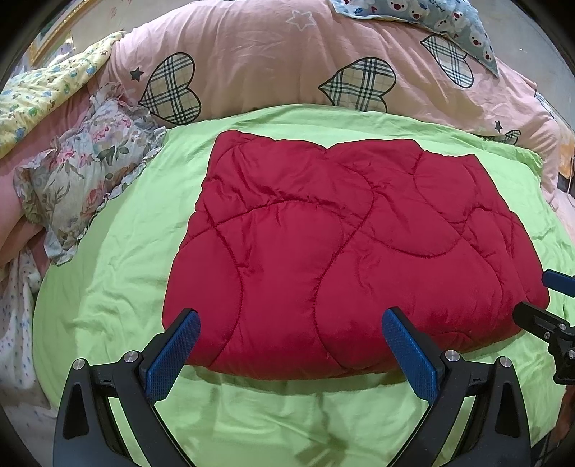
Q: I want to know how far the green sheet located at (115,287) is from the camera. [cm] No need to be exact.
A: around 28 cm
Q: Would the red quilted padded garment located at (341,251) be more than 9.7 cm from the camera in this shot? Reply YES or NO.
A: YES
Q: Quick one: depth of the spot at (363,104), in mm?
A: around 467 mm
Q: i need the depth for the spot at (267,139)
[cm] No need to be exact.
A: around 29 cm
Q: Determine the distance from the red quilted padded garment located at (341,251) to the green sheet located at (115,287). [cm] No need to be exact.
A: around 35 cm
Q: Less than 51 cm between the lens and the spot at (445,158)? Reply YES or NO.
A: YES
